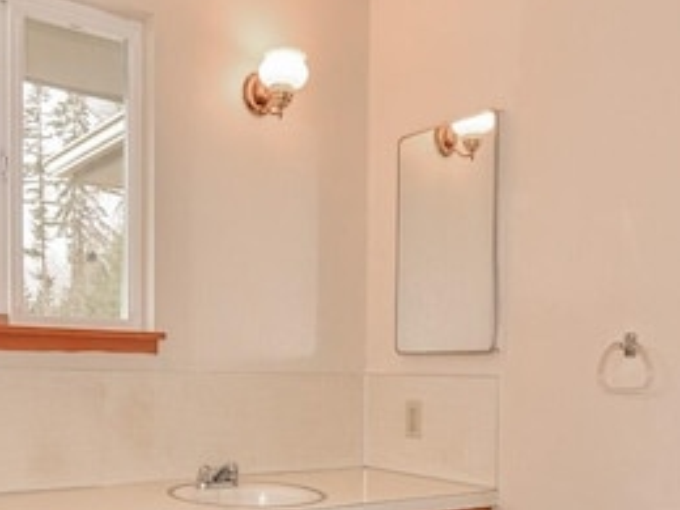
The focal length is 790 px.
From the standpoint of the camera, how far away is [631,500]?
2146mm

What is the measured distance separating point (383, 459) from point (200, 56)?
58.4 inches

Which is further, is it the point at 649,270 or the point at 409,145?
the point at 409,145

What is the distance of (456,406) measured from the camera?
2.60 m

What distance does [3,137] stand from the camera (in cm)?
214

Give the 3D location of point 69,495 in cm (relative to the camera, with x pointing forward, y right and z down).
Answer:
(197, -72, 64)

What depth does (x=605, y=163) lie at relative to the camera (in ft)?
7.69

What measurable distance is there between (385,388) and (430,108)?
956 mm

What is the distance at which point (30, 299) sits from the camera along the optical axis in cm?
212

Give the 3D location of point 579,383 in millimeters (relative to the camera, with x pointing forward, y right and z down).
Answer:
(2309, 653, 371)

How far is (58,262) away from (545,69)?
151cm

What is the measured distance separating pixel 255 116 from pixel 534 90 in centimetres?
85

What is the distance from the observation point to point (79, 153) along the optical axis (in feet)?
7.56

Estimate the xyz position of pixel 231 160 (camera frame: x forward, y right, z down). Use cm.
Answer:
(262, -36, -29)

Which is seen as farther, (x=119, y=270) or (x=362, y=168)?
(x=362, y=168)

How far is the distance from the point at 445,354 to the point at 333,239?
577 millimetres

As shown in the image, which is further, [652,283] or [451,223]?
[451,223]

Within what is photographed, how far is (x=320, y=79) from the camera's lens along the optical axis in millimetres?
2918

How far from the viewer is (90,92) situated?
2.36 meters

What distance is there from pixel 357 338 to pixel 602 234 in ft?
3.06

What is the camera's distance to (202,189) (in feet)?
8.30
